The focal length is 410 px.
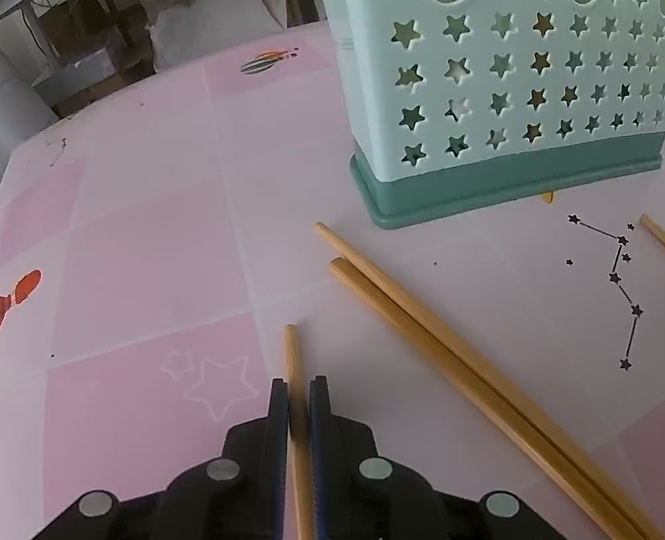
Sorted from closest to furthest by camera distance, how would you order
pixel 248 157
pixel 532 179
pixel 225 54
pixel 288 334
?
1. pixel 288 334
2. pixel 532 179
3. pixel 248 157
4. pixel 225 54

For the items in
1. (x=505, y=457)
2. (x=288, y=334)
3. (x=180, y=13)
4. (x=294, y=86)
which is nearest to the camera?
(x=505, y=457)

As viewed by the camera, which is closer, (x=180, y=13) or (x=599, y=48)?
(x=599, y=48)

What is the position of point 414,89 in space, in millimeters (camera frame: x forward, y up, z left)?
(126, 60, -28)

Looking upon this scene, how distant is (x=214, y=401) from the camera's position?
0.421 ft

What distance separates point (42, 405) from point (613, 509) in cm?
21.1

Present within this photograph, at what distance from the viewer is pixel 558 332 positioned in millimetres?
127

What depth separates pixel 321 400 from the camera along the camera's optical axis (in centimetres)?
10.5

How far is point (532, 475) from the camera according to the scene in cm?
9.9

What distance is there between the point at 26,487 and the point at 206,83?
1.009 ft

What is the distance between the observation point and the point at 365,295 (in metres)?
0.144

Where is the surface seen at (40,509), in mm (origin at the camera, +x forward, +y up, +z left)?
(104, -89, 107)

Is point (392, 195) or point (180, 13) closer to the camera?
point (392, 195)

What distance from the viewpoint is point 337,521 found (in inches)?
2.58

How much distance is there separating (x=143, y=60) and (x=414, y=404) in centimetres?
127.6

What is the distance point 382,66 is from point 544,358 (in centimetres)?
10.8

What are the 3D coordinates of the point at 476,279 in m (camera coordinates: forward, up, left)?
(0.146, -0.003, -0.054)

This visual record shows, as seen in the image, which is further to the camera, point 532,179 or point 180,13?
point 180,13

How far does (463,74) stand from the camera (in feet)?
0.408

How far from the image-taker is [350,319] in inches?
5.62

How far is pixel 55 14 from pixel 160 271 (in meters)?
1.704

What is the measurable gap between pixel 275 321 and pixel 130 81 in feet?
3.932

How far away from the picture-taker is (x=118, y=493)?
0.356 ft
